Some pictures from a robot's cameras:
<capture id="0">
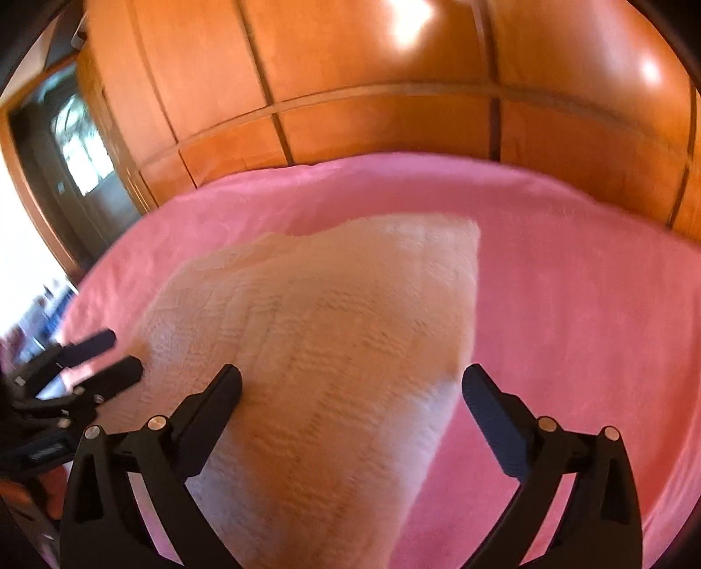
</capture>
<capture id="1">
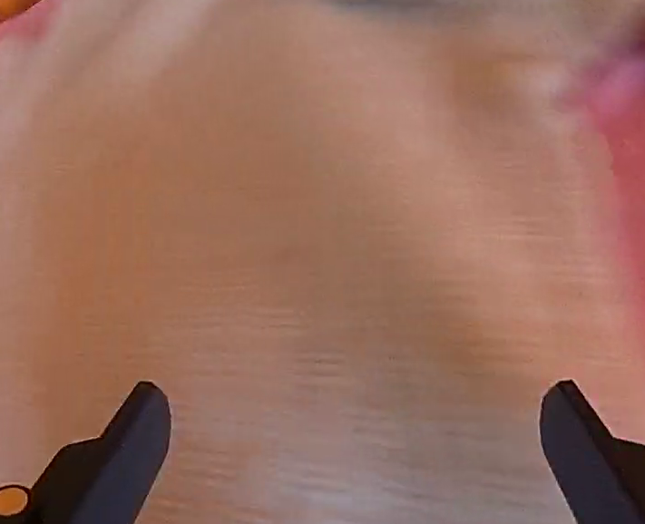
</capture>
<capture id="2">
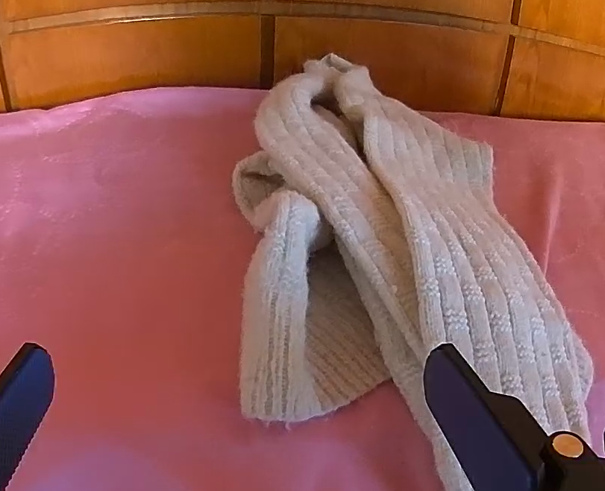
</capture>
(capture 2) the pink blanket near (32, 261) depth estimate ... 0.301 m.
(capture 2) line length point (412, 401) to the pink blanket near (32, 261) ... 0.276 m.
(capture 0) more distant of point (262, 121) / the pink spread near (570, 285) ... Point (262, 121).
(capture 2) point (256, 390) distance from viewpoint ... 0.230 m.
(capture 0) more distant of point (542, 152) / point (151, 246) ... Point (151, 246).
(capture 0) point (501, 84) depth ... 0.243 m.
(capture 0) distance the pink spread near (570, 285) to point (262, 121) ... 0.572 m.
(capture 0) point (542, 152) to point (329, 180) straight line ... 0.334 m.
